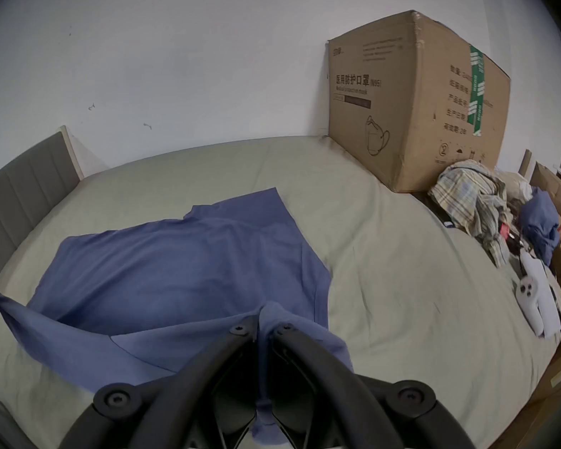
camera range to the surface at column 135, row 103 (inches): 28
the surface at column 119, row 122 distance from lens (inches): 30
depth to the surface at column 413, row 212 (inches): 17
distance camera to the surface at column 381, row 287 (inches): 11
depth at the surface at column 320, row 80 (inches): 32
